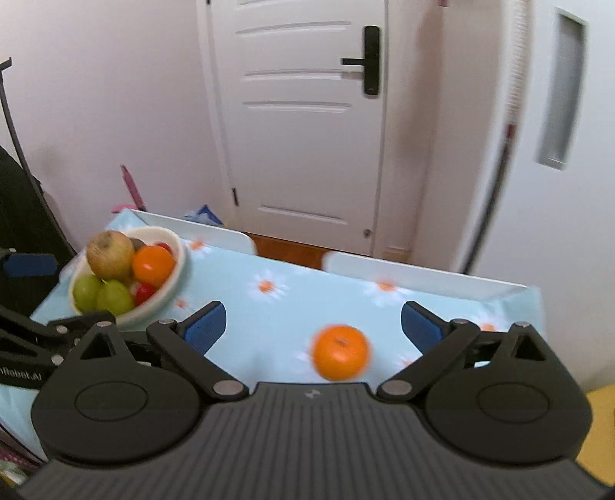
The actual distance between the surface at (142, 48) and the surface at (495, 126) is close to 113.1 cm.
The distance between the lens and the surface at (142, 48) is 74.7 cm.
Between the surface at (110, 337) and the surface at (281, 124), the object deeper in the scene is the surface at (281, 124).
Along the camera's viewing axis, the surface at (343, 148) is 116.5 cm out.
